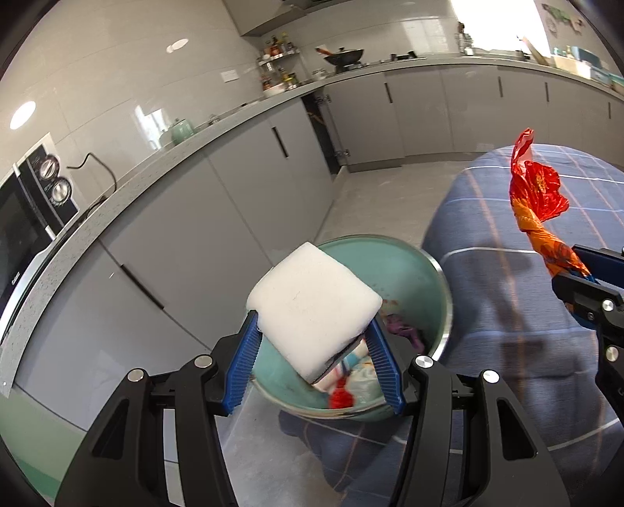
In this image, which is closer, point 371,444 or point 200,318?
point 371,444

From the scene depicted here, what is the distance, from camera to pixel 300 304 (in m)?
0.113

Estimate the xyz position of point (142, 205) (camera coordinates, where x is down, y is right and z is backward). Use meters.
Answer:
(-0.117, -0.389, -0.443)

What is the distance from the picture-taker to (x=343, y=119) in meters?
1.520

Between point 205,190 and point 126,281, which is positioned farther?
point 205,190

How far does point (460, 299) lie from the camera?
175 mm

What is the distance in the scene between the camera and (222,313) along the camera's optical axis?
67.3 centimetres

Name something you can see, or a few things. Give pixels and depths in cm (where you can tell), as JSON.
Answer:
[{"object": "open teal trash bin", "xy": [413, 268], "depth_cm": 26.3}, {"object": "wrapper", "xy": [536, 199]}, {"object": "cloth-covered table", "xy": [507, 312], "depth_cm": 13.8}, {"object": "white foam block", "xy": [314, 304], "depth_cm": 11.2}]

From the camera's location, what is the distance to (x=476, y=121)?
1168 millimetres

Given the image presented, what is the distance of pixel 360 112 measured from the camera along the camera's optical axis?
4.718ft

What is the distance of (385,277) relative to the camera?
0.326 m

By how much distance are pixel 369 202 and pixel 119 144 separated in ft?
4.729

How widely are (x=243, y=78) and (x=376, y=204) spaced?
4.625 feet

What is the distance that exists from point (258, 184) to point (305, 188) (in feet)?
1.212

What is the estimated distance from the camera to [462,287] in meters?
0.179

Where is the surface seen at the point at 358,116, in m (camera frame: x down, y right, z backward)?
(-0.986, 0.323, -1.470)

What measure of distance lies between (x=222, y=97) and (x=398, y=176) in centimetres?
135.5

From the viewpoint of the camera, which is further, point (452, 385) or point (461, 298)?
point (461, 298)
